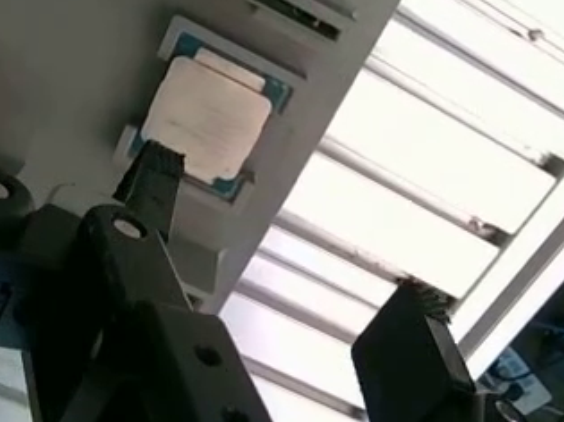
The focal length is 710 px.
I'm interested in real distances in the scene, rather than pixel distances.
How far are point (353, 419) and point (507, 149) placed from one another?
0.531 ft

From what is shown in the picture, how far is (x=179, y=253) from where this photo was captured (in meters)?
0.31

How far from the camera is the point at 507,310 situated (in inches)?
13.69

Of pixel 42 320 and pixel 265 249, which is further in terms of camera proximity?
pixel 265 249

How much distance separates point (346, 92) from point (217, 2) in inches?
2.44

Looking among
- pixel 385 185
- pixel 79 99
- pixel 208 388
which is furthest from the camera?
pixel 385 185

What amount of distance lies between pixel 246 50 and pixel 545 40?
0.12m

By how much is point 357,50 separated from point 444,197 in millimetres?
80

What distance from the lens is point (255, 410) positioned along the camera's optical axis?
0.08 meters

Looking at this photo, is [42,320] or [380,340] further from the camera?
[380,340]

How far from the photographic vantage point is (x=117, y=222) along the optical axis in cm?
11.5

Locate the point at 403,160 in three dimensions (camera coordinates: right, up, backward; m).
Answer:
(0.052, 0.021, -0.315)

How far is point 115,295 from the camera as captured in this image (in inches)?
3.77

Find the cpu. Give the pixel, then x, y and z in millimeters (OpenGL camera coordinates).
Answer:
(205,118), at (-31, 36, -283)

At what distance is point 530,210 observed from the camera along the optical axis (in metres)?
0.33

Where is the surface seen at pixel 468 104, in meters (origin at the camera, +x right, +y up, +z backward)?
(0.077, 0.044, -0.307)

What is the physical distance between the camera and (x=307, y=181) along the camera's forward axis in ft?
1.04

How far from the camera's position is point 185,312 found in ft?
0.31
